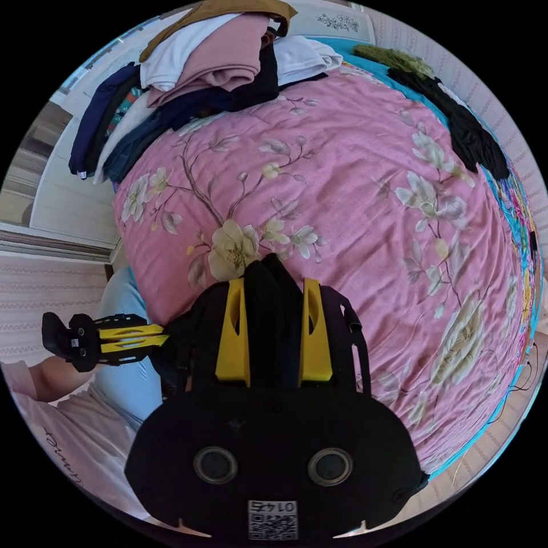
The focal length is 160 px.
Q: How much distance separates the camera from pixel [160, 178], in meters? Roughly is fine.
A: 0.27 meters.
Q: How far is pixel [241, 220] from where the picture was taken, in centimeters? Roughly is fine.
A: 22 centimeters.
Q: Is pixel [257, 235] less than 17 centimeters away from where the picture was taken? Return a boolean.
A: False
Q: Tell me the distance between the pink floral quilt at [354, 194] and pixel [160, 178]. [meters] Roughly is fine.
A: 0.40 meters.
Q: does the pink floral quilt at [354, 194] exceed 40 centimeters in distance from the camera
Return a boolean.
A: False
